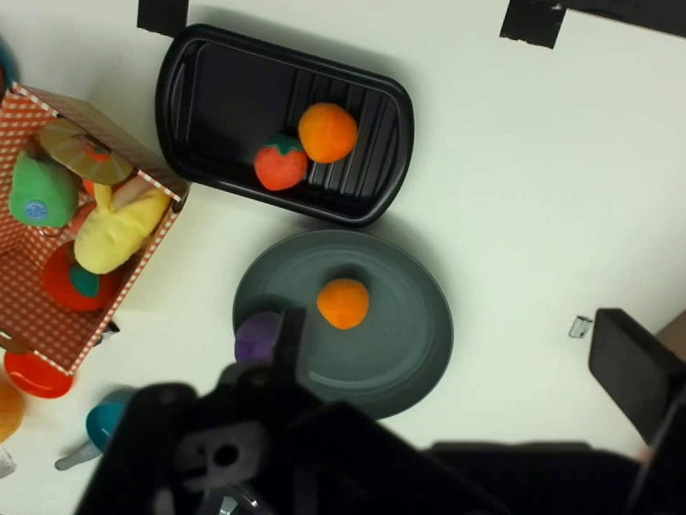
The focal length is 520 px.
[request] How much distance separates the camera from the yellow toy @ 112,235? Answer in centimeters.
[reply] 52.0 centimeters.
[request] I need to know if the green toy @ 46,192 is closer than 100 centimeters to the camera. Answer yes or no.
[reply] Yes.
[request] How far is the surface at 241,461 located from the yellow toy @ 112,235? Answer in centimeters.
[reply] 45.9 centimeters.
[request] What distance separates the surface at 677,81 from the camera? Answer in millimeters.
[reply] 471 millimeters.
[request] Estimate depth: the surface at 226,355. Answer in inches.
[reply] 26.4 inches.
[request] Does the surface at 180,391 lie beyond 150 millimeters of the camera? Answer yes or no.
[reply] No.
